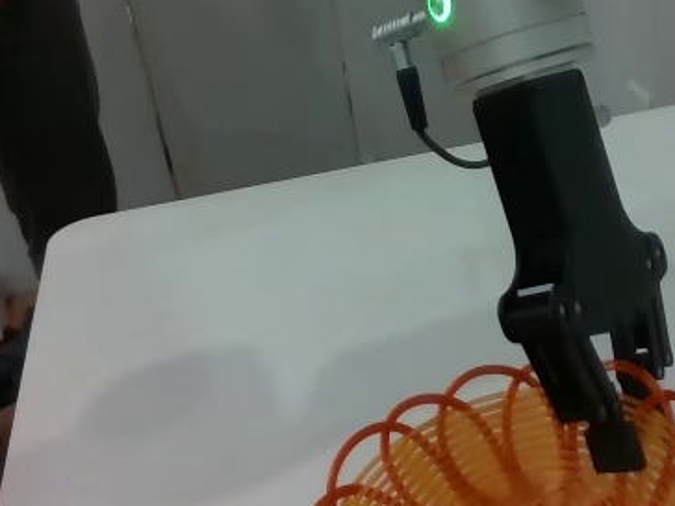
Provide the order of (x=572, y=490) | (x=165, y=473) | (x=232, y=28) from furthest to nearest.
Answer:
(x=232, y=28) > (x=165, y=473) > (x=572, y=490)

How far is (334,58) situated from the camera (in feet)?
6.008

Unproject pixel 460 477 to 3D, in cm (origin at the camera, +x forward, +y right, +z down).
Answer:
(40.8, 4.5, 8.1)

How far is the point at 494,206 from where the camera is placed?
0.676 metres

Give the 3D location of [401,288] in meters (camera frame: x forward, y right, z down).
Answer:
(0.606, 0.034, 0.019)

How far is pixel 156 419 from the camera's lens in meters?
0.531

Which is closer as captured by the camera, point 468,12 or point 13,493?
point 468,12

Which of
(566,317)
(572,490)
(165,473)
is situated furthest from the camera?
(165,473)

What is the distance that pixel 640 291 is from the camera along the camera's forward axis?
1.174 feet

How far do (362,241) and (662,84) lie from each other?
29.47 inches

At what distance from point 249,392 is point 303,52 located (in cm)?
134.8

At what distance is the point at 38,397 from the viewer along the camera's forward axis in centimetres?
56.0

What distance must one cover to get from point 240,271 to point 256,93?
1260 millimetres

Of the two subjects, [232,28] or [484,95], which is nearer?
[484,95]

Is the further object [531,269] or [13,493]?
[13,493]

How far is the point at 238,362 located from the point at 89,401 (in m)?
0.071

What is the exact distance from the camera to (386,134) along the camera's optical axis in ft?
6.263

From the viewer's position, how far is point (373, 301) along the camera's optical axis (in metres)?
0.598

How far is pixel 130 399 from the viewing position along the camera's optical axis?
547 mm

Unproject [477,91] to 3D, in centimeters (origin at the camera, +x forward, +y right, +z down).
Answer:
(33.7, 4.2, -4.9)

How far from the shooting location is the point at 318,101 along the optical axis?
187.4 centimetres

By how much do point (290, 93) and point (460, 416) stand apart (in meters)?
1.496

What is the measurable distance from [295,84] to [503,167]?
154.4 centimetres
